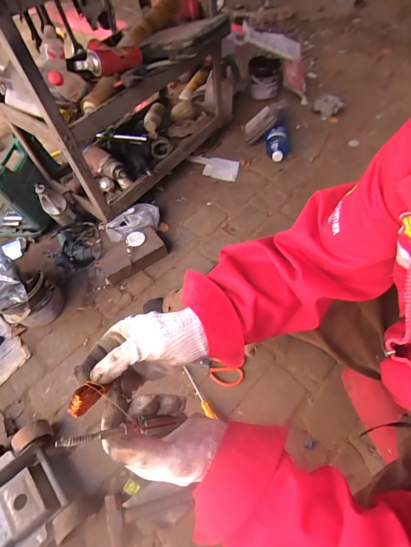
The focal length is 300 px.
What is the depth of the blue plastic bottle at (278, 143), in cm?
139.5
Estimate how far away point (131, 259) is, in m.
1.056
